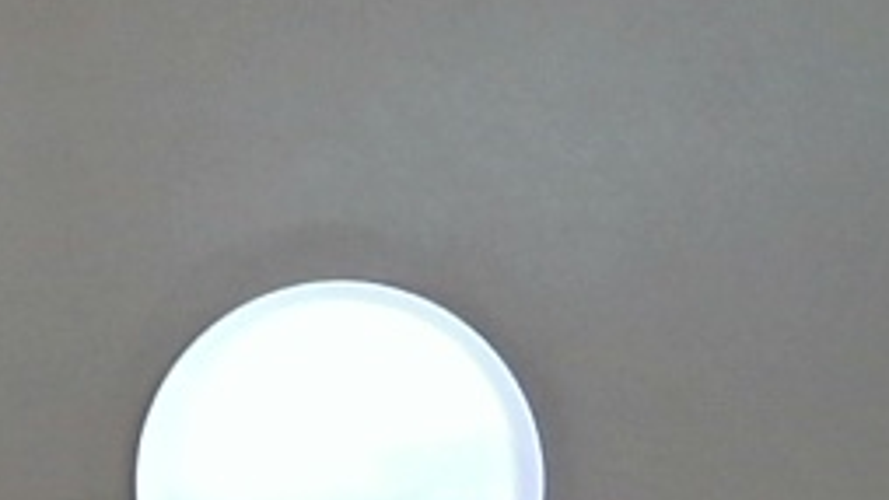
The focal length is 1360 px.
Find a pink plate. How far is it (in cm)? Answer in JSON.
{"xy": [288, 459], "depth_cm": 62.6}
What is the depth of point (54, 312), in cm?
62.8
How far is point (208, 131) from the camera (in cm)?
62.0
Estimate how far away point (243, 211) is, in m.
0.623
